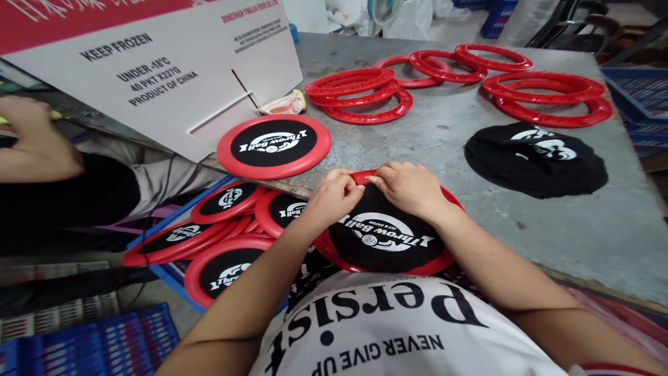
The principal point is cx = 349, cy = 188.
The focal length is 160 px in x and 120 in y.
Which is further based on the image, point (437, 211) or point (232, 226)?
point (232, 226)

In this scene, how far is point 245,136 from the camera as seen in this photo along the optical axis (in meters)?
0.448

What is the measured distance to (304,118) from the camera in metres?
0.453

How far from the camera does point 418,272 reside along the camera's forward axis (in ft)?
1.025

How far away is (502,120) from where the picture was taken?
484 mm

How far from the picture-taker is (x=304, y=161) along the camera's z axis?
16.16 inches

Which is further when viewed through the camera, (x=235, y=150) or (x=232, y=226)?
(x=232, y=226)

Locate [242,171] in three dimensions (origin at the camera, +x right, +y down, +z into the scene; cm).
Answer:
(-25.9, -5.3, 39.7)

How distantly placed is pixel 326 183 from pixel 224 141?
0.375 metres

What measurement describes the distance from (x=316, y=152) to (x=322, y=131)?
0.284 ft

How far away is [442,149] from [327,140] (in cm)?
30.6

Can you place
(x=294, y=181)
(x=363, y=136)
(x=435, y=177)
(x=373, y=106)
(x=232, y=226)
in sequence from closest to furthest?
(x=435, y=177) < (x=294, y=181) < (x=363, y=136) < (x=373, y=106) < (x=232, y=226)

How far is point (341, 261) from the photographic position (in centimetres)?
35.2

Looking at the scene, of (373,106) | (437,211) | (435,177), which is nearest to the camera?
(437,211)

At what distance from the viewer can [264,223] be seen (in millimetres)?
485

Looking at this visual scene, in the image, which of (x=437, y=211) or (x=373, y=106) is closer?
(x=437, y=211)

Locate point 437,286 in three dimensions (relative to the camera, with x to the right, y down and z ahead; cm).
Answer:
(10.3, 15.2, 19.1)

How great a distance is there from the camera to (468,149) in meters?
0.423

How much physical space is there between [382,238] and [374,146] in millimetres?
308

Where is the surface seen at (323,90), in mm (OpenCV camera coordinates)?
(-76, -378, 486)

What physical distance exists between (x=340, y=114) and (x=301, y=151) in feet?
0.719

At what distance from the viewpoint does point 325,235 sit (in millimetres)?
351

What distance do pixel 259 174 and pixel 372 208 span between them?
0.946ft
